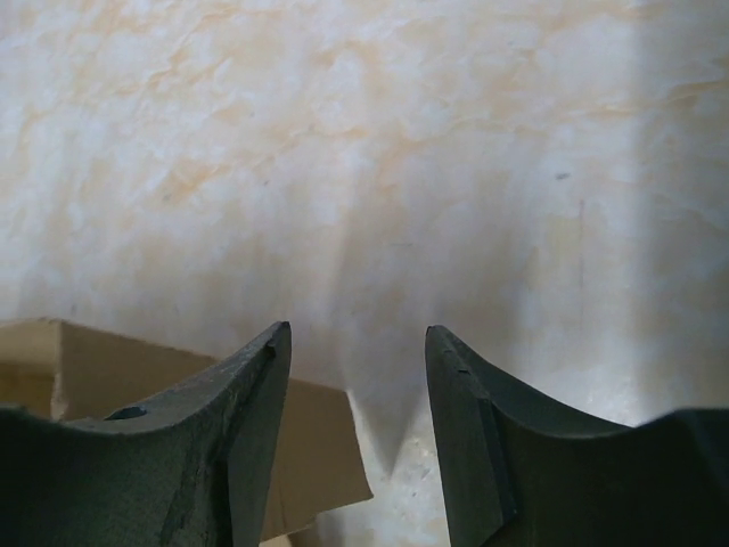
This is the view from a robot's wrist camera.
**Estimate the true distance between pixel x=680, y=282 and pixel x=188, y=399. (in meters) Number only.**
0.222

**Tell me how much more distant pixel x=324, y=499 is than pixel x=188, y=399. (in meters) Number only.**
0.120

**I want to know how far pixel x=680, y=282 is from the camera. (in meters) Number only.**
0.208

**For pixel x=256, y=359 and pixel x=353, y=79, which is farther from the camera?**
pixel x=353, y=79

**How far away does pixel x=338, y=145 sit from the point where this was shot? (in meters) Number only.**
0.280

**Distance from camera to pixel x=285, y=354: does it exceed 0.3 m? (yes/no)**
no

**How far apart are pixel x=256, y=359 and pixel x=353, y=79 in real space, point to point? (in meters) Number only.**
0.226

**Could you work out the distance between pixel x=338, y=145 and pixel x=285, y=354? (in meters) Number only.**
0.178

